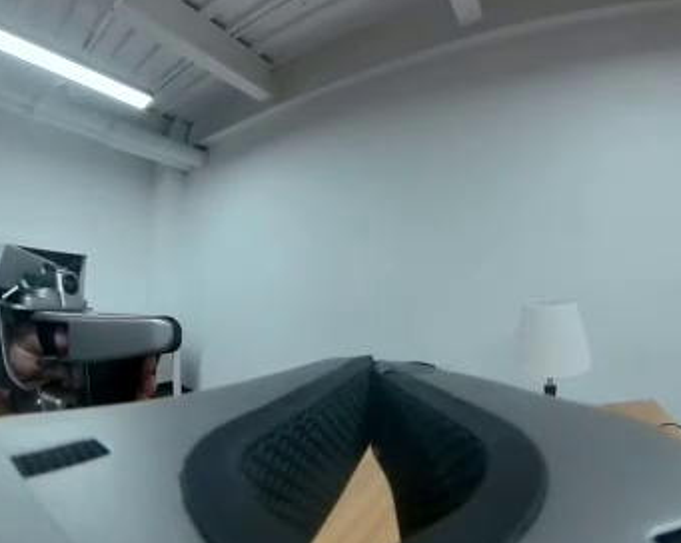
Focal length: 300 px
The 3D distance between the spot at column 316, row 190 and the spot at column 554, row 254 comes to 1.47 meters.
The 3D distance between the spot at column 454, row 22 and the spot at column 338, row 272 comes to 1.68 meters.
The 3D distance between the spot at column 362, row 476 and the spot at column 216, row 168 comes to 2.75 meters.
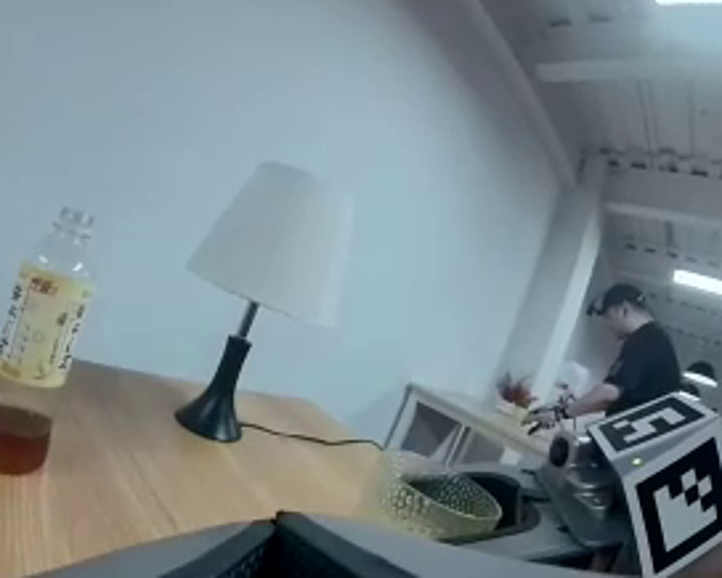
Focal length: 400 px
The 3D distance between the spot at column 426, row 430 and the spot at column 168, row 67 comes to 2.09 meters.
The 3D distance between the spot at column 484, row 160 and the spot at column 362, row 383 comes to 1.31 meters.
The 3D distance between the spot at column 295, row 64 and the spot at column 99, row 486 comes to 1.33 meters.
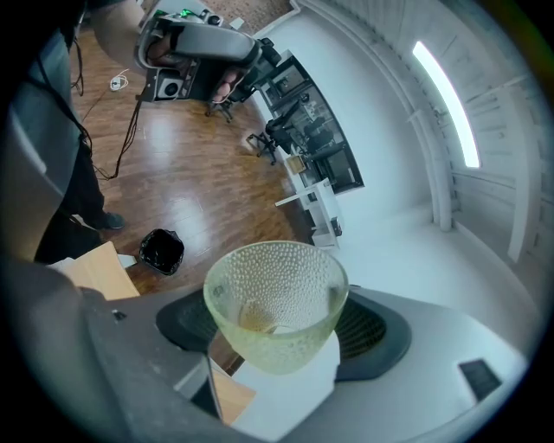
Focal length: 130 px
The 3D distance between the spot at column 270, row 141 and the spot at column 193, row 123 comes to 1.27 meters.
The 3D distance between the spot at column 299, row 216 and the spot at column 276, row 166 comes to 1.08 meters.
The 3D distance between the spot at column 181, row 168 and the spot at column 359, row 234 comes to 2.82 meters.
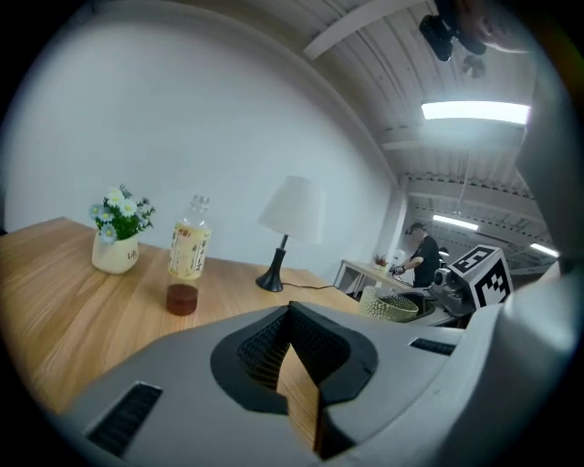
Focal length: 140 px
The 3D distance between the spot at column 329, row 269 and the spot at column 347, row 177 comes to 1.20 meters.
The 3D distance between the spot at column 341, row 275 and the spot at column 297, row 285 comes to 1.59 meters.
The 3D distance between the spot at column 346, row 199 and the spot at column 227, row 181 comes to 1.34 meters.
